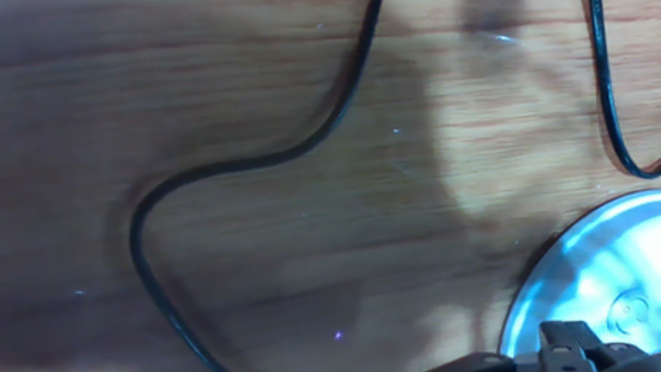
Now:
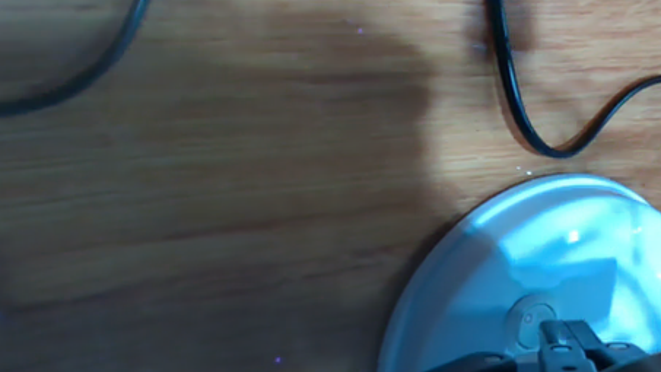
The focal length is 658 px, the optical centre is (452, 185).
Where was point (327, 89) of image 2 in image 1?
[474, 132]
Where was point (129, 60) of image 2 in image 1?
[342, 119]
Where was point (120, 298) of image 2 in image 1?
[325, 292]
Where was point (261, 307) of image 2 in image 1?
[419, 299]
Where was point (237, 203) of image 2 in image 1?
[406, 220]
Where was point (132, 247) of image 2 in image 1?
[335, 254]
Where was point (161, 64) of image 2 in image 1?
[362, 120]
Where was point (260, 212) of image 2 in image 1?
[422, 226]
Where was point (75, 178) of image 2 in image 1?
[301, 205]
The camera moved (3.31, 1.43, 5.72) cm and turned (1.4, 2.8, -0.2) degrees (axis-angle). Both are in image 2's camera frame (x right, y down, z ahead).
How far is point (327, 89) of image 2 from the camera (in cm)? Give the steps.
Same point in image 1: (474, 132)
Lens distortion: small
Without the rotation = (474, 132) rotated by (-1.4, -2.8, 0.2) degrees = (442, 148)
Disparity in x = 442 - 327 = 115 px
Pixels from centre = 442 - 452 = -10 px
Depth = (focal length * move right - pixels from centre * move ahead) / disparity = (658 * 3.31 - (-10) * 5.72) / 115 = (2177.98 - (-57.2)) / 115 = 2235.18 / 115 = 19.4 cm
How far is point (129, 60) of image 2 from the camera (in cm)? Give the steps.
Same point in image 1: (342, 119)
Lens distortion: small
Without the rotation = (342, 119) rotated by (-1.4, -2.8, 0.2) degrees = (309, 134)
Disparity in x = 309 - 129 = 180 px
Pixels from centre = 309 - 452 = -143 px
Depth = (focal length * move right - pixels from centre * move ahead) / disparity = (658 * 3.31 - (-143) * 5.72) / 180 = (2177.98 - (-817.96)) / 180 = 2995.94 / 180 = 16.6 cm
